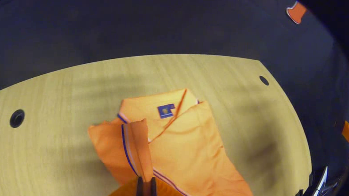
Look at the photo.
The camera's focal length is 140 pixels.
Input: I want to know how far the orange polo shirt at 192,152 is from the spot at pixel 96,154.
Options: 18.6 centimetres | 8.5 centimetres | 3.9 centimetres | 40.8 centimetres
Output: 18.6 centimetres
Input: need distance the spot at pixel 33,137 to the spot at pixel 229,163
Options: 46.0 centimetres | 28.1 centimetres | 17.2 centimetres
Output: 46.0 centimetres
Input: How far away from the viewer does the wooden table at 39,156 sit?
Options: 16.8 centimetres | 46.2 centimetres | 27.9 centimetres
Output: 16.8 centimetres
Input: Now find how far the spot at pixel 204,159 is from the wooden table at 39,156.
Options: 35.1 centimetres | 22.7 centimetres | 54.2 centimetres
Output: 35.1 centimetres
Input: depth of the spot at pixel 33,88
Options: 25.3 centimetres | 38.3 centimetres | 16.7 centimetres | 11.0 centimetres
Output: 25.3 centimetres
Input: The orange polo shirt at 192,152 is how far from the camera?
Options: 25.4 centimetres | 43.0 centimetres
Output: 25.4 centimetres
